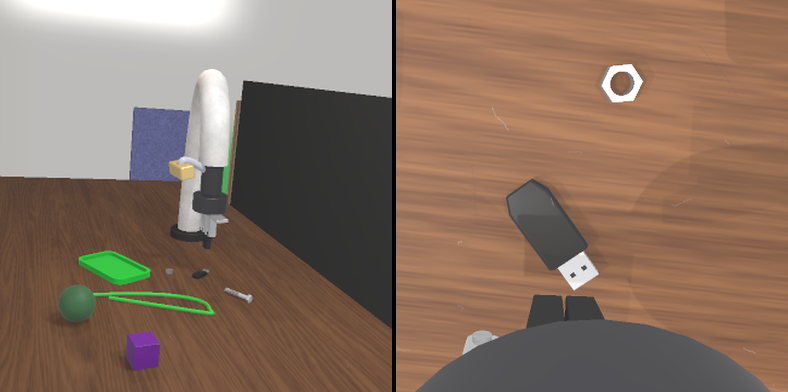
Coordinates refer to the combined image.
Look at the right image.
sideways + vertical offset from gripper axis to the USB stick at 551,232
Round it.
Answer:
Left 0 cm, then up 1 cm.
